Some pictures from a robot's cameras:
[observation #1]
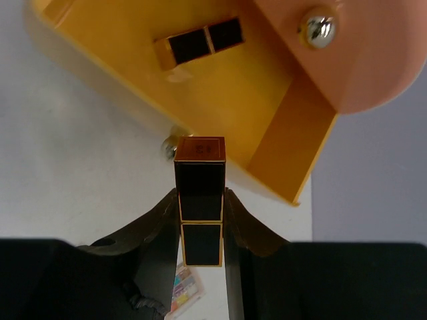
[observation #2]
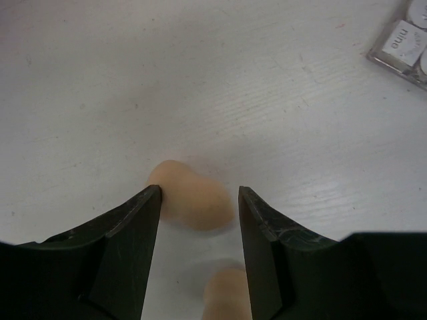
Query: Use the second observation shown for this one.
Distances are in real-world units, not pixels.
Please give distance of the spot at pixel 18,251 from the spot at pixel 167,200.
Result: roughly 5.3 in
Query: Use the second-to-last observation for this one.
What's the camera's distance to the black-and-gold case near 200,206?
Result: Close to 5.0 in.
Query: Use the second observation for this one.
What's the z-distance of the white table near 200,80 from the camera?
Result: Estimated at 6.9 in.
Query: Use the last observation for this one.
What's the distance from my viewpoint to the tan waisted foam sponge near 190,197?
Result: Somewhere near 6.8 in.
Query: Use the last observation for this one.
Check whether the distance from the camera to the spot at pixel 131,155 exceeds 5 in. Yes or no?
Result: yes
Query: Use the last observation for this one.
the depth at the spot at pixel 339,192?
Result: Somewhere near 6.7 in.
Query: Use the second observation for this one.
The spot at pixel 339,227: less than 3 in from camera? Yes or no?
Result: no
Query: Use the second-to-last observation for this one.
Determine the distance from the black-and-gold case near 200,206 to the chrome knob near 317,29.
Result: Straight line: 4.7 in.
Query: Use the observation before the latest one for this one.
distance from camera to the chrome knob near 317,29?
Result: Looks like 5.9 in.
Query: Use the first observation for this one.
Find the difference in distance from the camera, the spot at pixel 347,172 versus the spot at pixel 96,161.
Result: Around 6.7 in, I think.
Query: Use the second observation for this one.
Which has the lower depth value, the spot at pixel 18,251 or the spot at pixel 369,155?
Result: The spot at pixel 18,251 is the nearer one.
